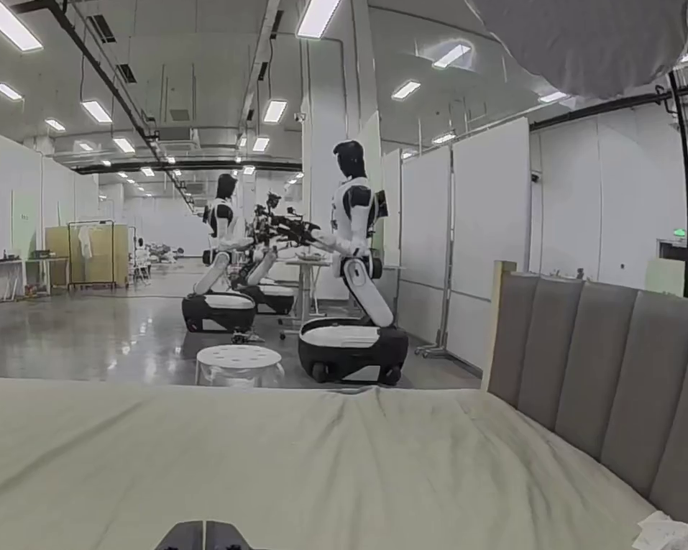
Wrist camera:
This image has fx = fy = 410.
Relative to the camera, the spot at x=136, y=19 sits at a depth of 5.70 meters.
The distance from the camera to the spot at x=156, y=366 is 2.72 meters.
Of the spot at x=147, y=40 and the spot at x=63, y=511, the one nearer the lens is the spot at x=63, y=511.
